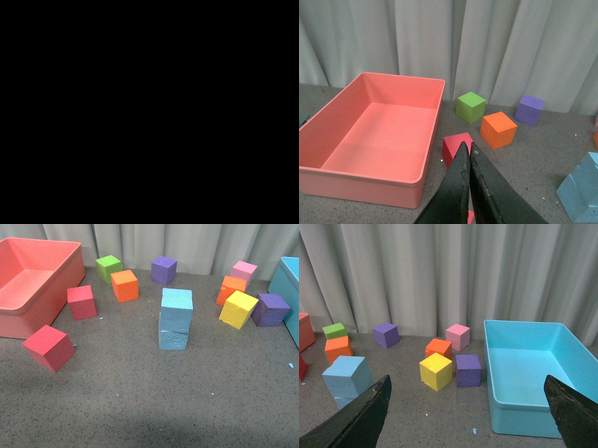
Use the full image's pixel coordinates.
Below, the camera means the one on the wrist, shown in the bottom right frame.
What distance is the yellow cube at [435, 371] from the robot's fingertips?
roughly 13.5 in

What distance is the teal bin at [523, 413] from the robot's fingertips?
roughly 10.8 in

